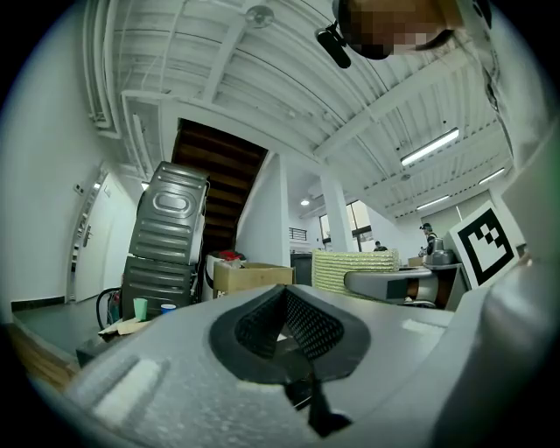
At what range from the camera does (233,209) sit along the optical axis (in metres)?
2.361

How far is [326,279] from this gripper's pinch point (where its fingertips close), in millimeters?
89

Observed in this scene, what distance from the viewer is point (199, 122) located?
1180mm

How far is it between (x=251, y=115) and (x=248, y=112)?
59 millimetres

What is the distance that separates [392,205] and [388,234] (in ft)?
4.680

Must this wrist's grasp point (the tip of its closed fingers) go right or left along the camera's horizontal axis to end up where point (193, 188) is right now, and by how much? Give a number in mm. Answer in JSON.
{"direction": "left", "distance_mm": 780}

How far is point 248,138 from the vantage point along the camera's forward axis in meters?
1.491

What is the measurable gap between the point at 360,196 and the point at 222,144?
3084mm

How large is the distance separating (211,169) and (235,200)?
65.2 centimetres

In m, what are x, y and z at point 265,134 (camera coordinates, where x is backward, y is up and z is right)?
(-1.450, 1.053, -0.195)

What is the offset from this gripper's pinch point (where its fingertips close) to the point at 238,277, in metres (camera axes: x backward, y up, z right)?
(-0.670, -0.316, -0.282)

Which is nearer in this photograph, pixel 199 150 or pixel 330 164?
pixel 199 150

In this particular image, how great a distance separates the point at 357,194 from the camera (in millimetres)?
2817

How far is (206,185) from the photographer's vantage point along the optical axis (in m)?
1.117

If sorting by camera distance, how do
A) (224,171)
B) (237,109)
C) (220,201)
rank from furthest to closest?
(220,201) > (224,171) > (237,109)

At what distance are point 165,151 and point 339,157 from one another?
282.1 cm

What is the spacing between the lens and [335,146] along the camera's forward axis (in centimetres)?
170.3

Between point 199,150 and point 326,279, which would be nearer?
point 326,279

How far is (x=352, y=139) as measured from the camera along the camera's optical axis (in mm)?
1744

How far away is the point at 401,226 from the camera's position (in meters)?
4.151

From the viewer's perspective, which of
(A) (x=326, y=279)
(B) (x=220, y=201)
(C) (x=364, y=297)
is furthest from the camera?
(B) (x=220, y=201)

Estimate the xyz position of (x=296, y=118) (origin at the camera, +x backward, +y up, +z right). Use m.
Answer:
(-1.486, 1.338, 0.194)

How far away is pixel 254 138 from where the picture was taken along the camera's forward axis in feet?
4.913

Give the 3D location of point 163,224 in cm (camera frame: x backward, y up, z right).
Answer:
(-80.4, -3.4, -89.5)

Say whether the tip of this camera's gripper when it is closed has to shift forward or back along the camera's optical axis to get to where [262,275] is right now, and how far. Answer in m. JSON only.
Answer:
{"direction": "forward", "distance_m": 0.765}

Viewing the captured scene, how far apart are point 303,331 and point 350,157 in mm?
2664

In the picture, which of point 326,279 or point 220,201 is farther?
point 220,201
